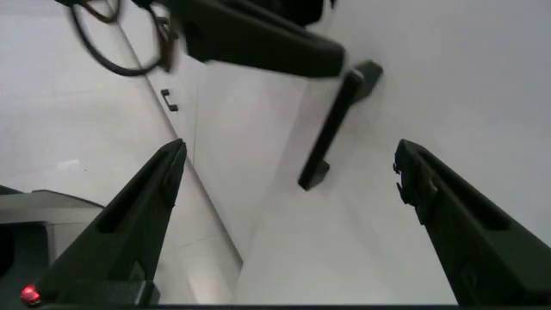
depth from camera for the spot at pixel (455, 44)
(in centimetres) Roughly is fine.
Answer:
It's 17 centimetres away.
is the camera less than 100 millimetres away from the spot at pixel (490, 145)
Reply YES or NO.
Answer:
NO
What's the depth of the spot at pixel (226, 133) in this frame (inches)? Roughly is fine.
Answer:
That's 22 inches.
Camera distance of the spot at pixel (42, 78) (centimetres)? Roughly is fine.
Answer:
Somewhere near 112 centimetres.
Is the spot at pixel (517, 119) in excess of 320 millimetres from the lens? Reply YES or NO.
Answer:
NO
